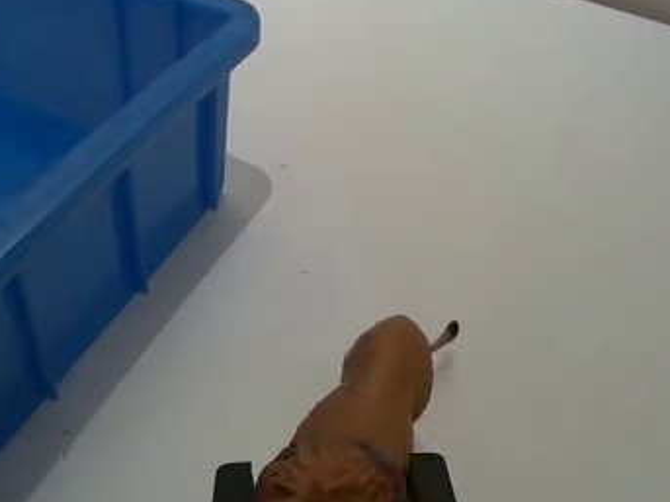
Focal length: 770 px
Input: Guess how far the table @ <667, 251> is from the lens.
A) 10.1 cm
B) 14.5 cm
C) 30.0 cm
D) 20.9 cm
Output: C) 30.0 cm
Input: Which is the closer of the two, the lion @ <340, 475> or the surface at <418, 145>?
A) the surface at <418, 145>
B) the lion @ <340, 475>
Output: B) the lion @ <340, 475>
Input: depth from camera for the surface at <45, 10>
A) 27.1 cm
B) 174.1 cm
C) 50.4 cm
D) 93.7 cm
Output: A) 27.1 cm
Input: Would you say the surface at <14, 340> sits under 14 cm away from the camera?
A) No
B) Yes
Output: A) No
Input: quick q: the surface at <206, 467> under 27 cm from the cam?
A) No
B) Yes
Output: B) Yes
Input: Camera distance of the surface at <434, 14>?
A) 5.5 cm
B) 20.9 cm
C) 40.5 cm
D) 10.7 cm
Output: C) 40.5 cm
